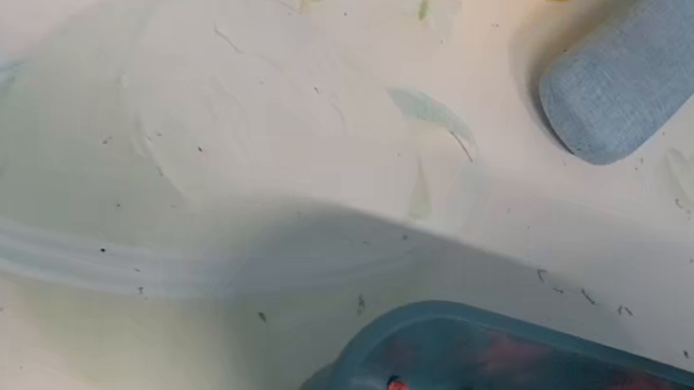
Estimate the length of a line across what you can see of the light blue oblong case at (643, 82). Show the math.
True size ≈ 6.2 cm
Edge pixels: (599, 24), (671, 118)
Size in the image = √((671 − 599)² + (118 − 24)²) = 118 px
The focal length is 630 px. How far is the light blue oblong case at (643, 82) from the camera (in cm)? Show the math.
Depth = focal length × true size / size in the image = 630 × 6.2 / 118 = 33.1 cm
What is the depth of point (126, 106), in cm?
26.6
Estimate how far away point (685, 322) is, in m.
0.35
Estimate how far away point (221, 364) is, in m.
0.25
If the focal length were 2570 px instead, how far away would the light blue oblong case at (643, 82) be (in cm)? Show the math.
Depth = focal length × true size / size in the image = 2570 × 6.2 / 118 = 135.0 cm
